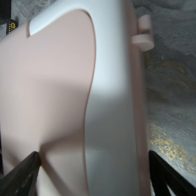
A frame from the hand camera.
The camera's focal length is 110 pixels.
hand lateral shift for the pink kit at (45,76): Left 4 centimeters
